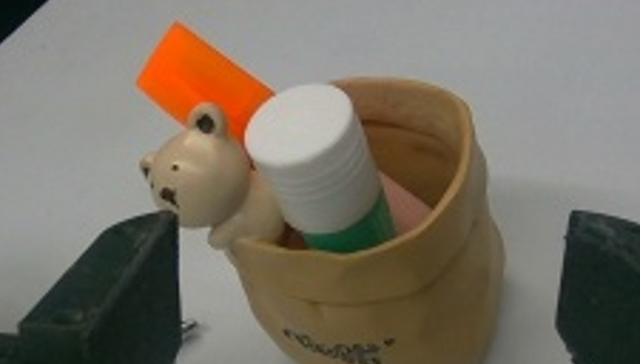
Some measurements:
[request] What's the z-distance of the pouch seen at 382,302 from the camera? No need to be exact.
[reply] 15 centimetres
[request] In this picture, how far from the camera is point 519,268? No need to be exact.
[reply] 21 centimetres
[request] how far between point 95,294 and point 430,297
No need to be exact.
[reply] 10 centimetres
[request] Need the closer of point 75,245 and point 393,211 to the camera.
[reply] Point 393,211
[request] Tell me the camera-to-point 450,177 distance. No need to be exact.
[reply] 19 centimetres
